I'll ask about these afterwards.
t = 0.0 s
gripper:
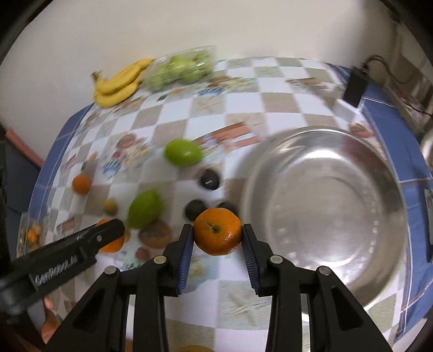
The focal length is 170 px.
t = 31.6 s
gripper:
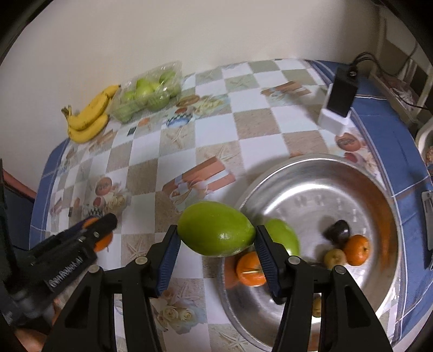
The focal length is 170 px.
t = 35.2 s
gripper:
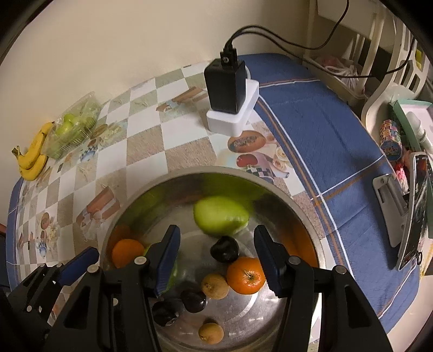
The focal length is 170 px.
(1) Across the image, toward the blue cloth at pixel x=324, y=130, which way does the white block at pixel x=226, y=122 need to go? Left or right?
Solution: Right
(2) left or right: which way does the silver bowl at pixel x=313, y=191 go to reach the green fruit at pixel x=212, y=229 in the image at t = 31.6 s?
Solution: Left
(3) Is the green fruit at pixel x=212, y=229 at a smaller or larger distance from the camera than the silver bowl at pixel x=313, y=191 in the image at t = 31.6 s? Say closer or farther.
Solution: Closer
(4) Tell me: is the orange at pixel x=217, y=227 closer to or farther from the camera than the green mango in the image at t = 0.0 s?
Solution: Closer
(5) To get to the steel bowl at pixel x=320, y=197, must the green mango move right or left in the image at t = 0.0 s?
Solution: Right
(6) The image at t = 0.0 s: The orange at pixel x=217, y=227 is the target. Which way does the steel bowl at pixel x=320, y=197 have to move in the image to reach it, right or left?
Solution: Left
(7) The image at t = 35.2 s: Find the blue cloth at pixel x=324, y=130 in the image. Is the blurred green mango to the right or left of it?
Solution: Left
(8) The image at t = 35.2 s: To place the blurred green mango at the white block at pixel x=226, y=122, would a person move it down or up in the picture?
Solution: Up
